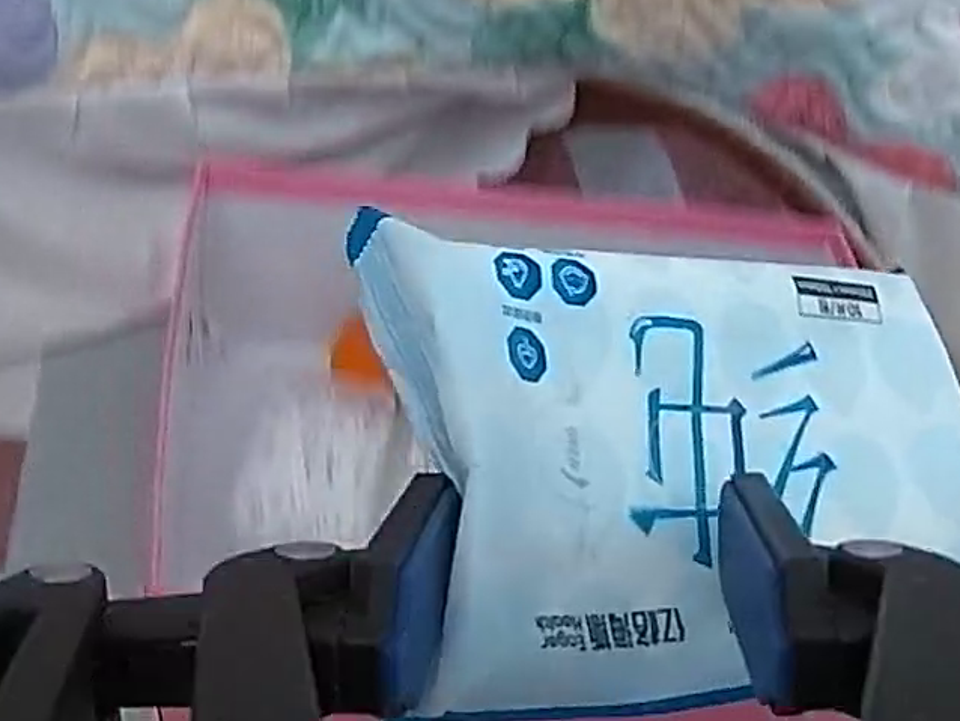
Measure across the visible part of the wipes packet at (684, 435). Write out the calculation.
Actual size: about 6.8 cm
Endpoints: (671, 255), (705, 706)
Size in the image = sqrt((705 - 671)^2 + (706 - 255)^2) = 452 px
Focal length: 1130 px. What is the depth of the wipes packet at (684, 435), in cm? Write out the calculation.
Depth = focal length * actual size / size in the image = 1130 * 6.8 / 452 = 17.0 cm
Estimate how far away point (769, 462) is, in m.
0.168
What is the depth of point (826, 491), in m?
0.171
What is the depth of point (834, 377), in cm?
18.3
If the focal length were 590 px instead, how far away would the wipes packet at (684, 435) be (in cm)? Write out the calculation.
Depth = focal length * actual size / size in the image = 590 * 6.8 / 452 = 8.9 cm
